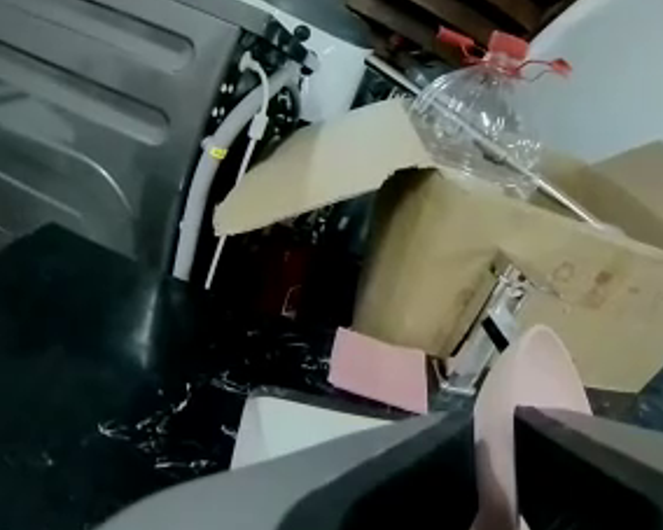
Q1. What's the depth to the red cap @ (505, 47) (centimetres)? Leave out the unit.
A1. 43.3

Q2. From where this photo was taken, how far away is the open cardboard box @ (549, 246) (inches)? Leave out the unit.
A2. 13.7

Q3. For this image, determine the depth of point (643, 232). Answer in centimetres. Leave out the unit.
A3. 53.7

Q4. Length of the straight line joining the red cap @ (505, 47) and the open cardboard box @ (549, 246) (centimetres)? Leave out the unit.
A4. 33.0

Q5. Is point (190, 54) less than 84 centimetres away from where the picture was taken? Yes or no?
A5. yes

